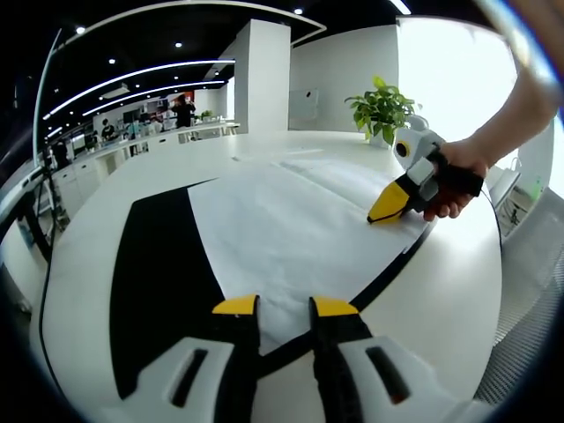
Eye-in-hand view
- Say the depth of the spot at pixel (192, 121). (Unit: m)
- 3.64 metres.
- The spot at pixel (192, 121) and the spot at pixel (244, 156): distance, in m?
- 4.26 metres.
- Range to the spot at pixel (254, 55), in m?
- 2.02 metres.
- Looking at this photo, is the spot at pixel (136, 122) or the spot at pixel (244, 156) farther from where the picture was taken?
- The spot at pixel (136, 122).
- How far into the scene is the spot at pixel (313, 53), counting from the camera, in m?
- 2.65 metres.
